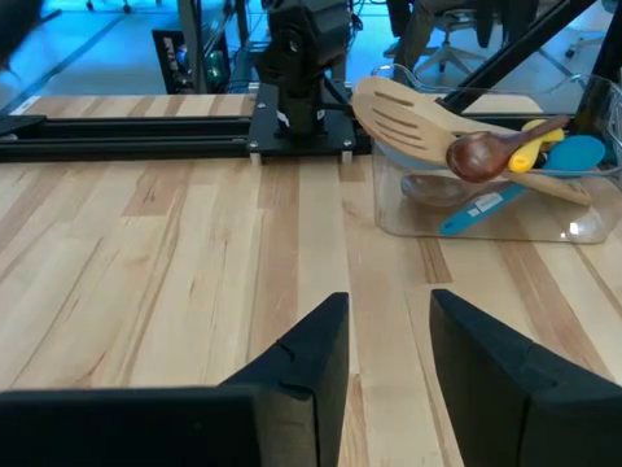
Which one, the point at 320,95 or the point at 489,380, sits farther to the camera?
the point at 320,95

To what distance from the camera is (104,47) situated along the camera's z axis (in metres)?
3.419

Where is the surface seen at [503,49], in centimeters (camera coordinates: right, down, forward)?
(21.1, -20.1, 44.0)

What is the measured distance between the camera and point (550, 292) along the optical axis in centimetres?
33.1

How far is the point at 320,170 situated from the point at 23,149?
34.2 centimetres

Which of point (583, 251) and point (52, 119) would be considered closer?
point (583, 251)

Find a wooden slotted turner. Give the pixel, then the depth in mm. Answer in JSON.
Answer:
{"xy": [399, 119], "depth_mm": 316}

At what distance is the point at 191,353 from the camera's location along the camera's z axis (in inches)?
12.17

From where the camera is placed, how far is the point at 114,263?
38.4 cm

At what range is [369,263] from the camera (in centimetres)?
36.8

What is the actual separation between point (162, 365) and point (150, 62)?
3273 millimetres

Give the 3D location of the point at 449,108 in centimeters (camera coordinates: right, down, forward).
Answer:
(15.9, -14.4, 47.0)

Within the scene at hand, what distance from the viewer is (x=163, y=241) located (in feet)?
1.325

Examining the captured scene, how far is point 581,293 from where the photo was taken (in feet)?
1.077

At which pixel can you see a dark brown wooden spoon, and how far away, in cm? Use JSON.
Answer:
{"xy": [476, 155], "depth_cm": 30.6}

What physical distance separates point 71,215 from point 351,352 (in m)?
0.315

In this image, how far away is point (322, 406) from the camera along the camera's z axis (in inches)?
2.48

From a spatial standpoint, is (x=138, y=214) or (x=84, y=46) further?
(x=84, y=46)

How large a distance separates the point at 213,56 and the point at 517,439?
2.544 metres

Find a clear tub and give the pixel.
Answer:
(507, 223)
